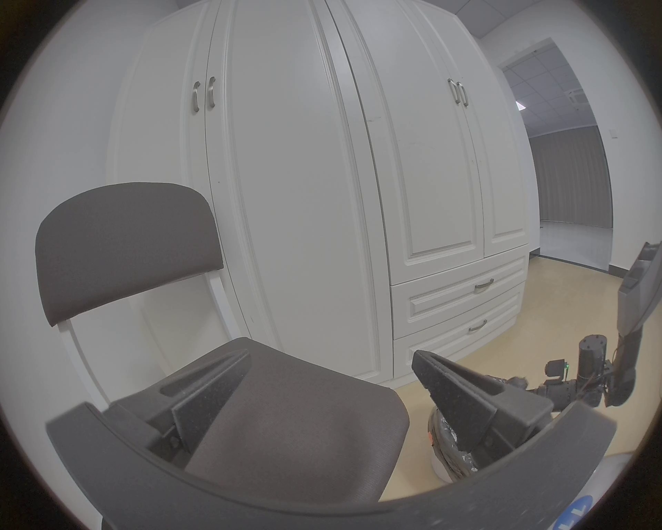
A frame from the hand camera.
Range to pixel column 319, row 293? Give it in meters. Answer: 0.45 meters.
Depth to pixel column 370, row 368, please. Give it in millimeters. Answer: 526 millimeters.
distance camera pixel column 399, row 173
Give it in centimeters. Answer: 41 centimeters.
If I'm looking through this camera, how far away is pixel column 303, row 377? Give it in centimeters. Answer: 23 centimeters.
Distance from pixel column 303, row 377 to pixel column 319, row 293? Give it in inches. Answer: 9 inches.
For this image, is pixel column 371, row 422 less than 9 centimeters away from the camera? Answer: Nope.
